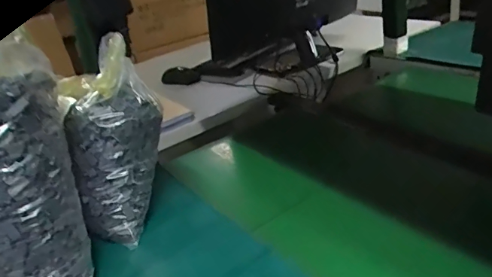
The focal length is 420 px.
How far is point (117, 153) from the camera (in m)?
0.47
